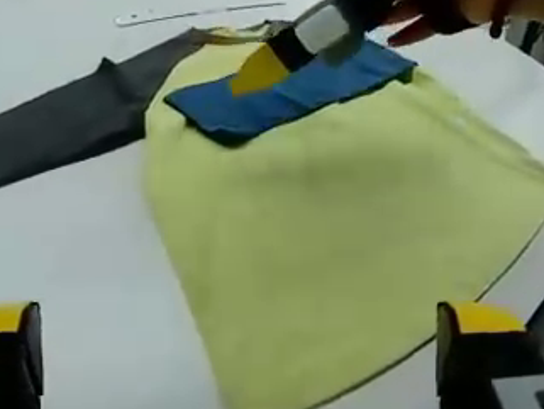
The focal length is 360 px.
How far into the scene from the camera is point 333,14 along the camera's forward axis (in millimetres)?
200

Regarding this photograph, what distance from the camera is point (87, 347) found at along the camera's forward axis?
16.4cm

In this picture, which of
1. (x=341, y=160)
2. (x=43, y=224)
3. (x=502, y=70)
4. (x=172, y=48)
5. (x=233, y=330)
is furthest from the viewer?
(x=502, y=70)

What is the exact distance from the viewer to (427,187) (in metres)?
0.273

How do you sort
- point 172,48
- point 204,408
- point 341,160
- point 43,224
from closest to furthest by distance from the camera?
point 204,408 < point 43,224 < point 341,160 < point 172,48

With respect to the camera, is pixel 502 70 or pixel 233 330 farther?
pixel 502 70

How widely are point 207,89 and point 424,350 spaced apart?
0.285 metres

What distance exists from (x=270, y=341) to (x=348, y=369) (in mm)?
45

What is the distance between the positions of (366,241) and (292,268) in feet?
0.181

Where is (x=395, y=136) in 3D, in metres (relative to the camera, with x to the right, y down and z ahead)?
(0.116, -0.060, 0.314)

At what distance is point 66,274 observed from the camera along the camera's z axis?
0.191 metres

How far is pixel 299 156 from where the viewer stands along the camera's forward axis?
0.927 feet

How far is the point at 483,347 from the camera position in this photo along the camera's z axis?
7.7cm

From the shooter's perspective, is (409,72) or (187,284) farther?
(409,72)

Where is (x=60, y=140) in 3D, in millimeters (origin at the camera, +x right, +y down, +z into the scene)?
(-182, -51, 266)

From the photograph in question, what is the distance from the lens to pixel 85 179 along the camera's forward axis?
0.802 ft

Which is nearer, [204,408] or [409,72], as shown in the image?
[204,408]

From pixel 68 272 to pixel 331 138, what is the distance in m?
0.231

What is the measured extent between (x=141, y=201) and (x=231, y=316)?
0.342 ft

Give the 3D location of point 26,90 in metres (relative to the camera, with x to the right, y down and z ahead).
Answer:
(-0.276, -0.121, 0.318)

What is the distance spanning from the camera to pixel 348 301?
0.203m

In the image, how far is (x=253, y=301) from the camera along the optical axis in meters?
0.198

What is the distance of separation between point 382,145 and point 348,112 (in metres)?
0.052
